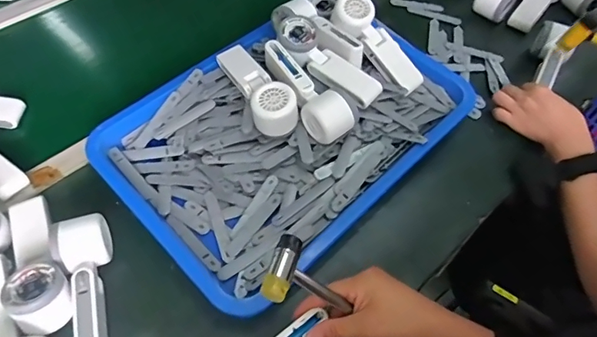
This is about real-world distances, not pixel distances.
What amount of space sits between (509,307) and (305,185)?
0.258 meters

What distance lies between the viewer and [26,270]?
1.533 feet

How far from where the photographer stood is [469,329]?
428 millimetres

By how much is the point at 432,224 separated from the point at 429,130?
0.136 meters

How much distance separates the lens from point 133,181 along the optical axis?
570 mm

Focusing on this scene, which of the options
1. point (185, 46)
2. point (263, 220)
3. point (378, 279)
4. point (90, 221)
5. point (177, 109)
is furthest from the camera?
point (185, 46)

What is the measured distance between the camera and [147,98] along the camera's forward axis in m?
0.618

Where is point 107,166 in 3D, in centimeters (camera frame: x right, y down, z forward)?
(-24.1, -0.3, 55.8)

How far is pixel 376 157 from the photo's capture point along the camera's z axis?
57.9 centimetres

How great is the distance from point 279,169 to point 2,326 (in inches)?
13.52

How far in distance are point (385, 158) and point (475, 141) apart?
0.536 feet

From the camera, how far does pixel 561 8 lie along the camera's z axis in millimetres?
851

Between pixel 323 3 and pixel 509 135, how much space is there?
13.66 inches

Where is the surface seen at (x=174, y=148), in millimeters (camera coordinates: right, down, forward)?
(-168, -27, 601)

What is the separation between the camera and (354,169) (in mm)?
561

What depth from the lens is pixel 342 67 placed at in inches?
24.43

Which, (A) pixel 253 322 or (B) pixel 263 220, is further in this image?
(B) pixel 263 220

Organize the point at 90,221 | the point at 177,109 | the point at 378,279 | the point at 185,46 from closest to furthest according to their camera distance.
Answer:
the point at 378,279 < the point at 90,221 < the point at 177,109 < the point at 185,46

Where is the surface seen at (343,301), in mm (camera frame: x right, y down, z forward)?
(44, 131, 449)

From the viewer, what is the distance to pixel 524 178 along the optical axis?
0.602m

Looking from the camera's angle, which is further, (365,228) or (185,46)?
(185,46)

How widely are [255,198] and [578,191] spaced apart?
15.74 inches
